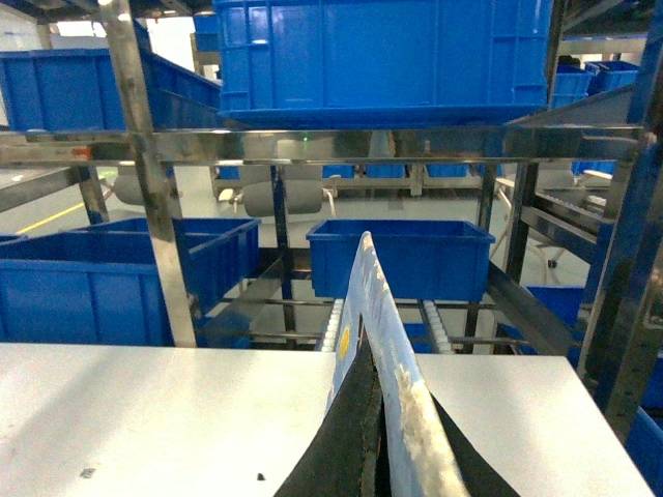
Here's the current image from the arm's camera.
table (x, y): (156, 415)
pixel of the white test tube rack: no white test tube rack visible
